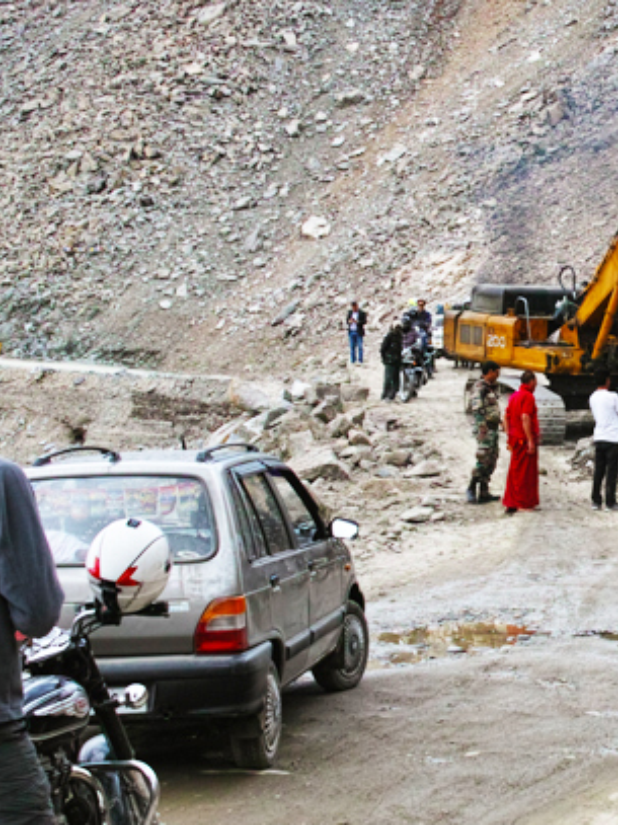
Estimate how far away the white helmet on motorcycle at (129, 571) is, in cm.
348.0
